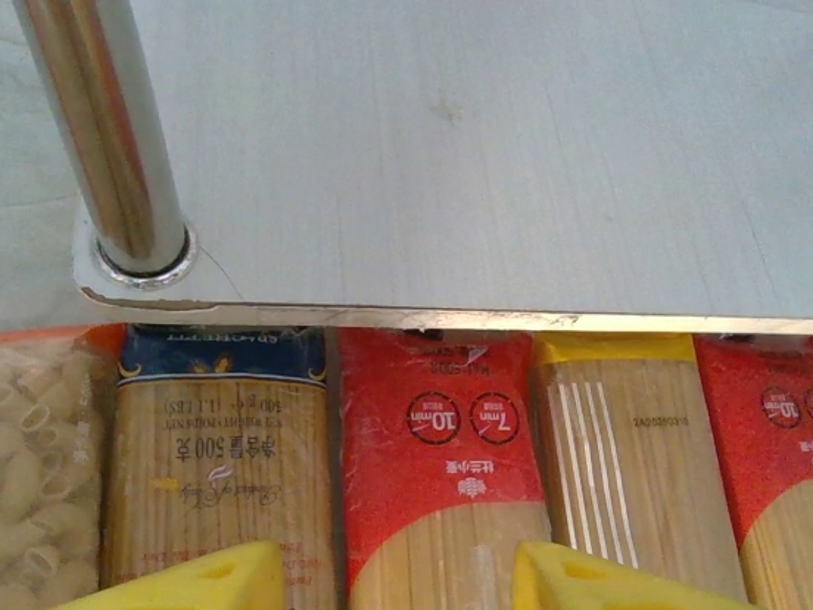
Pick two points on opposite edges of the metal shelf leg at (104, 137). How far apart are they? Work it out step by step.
Physical span ≈ 2.2 cm
Edges: (67, 150), (158, 119)
Apparent span = sqrt((158 - 67)^2 + (150 - 119)^2) = 96 px
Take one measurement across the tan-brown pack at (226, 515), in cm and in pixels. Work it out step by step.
Physical span ≈ 7.7 cm
Edges: (105, 515), (333, 515)
Apparent span = 333 - 105 = 228 px
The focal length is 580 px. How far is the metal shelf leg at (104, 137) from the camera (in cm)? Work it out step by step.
Distance from the camera = focal length * physical span / apparent span = 580 * 2.2 / 96 = 13.3 cm
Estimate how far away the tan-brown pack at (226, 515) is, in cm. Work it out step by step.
Distance from the camera = focal length * physical span / apparent span = 580 * 7.7 / 228 = 19.6 cm
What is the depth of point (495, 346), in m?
0.243
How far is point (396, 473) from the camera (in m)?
0.215
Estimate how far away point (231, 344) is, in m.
0.215
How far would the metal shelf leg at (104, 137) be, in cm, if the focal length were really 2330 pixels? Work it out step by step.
Distance from the camera = focal length * physical span / apparent span = 2330 * 2.2 / 96 = 53.4 cm
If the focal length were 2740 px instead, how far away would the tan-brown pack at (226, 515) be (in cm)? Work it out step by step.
Distance from the camera = focal length * physical span / apparent span = 2740 * 7.7 / 228 = 92.5 cm
